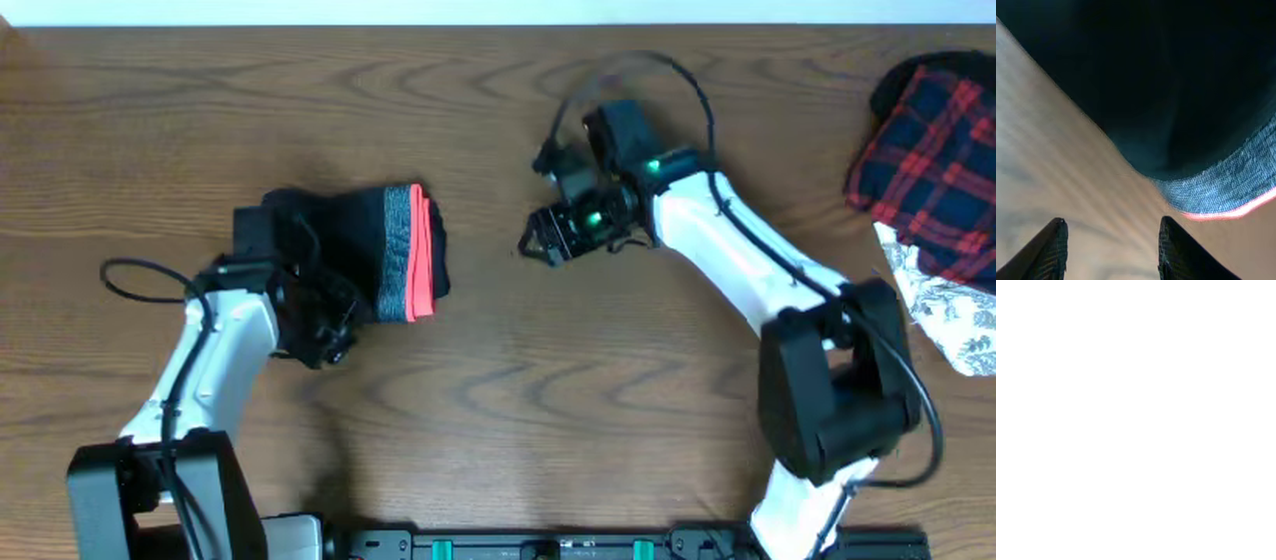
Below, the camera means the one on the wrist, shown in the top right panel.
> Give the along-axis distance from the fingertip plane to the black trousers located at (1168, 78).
About 2.2 inches.
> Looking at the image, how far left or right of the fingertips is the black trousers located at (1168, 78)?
Right by 1.2 inches.
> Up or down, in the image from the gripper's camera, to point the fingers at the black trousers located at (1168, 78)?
Up.
